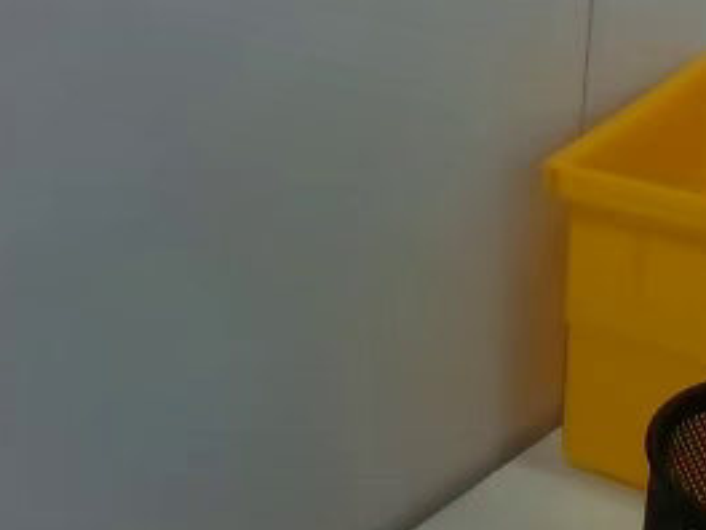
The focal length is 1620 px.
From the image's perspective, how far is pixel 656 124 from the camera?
57.6cm

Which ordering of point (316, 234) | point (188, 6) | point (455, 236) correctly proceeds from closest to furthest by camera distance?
point (188, 6), point (316, 234), point (455, 236)

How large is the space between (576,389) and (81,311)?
0.219 metres

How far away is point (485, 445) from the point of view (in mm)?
579

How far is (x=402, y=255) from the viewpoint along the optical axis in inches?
19.87

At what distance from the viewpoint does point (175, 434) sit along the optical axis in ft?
1.451

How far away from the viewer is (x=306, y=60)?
0.440 meters

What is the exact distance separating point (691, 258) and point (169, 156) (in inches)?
7.28

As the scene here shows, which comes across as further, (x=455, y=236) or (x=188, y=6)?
(x=455, y=236)

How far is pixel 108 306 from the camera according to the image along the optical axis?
16.03 inches

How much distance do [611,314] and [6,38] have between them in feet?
0.825

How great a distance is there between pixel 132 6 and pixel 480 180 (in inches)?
6.81

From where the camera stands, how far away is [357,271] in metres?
0.488

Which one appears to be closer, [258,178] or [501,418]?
[258,178]

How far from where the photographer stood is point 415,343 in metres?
0.525

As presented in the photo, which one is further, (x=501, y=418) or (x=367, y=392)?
(x=501, y=418)

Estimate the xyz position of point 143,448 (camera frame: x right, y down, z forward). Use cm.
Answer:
(-5.6, 4.9, 43.3)

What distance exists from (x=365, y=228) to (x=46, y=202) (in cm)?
12.7

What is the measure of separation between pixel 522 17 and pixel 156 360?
0.174 meters

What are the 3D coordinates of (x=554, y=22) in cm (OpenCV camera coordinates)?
(6.6, -7.9, 53.5)

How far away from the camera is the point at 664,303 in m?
0.526

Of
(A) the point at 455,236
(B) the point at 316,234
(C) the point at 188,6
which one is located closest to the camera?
(C) the point at 188,6

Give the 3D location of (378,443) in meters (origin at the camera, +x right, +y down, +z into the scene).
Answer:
(0.008, 0.058, 0.524)
